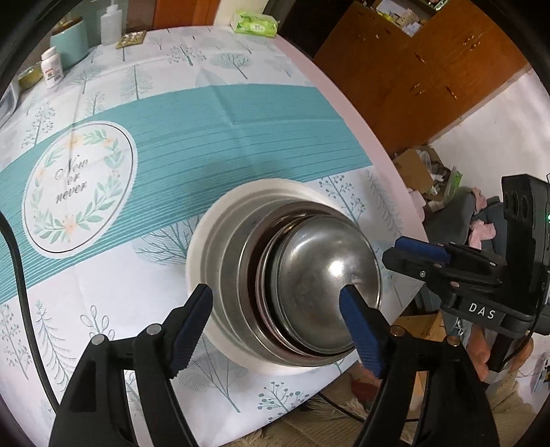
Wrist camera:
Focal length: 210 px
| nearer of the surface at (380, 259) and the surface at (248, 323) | the surface at (248, 323) |
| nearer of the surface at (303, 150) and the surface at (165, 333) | the surface at (165, 333) |
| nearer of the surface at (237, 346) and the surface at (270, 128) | the surface at (237, 346) |
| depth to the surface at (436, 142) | 1.348 metres |
